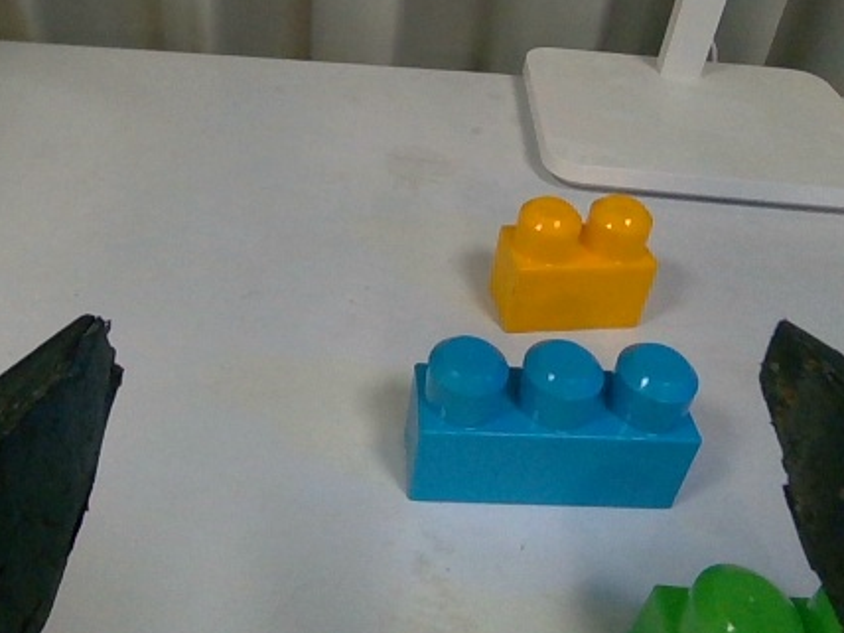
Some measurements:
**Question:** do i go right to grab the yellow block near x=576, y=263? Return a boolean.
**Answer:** True

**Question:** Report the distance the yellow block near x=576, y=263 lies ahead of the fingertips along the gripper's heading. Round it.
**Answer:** 8 inches.

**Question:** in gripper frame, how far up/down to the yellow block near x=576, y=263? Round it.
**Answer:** Down 5 inches.

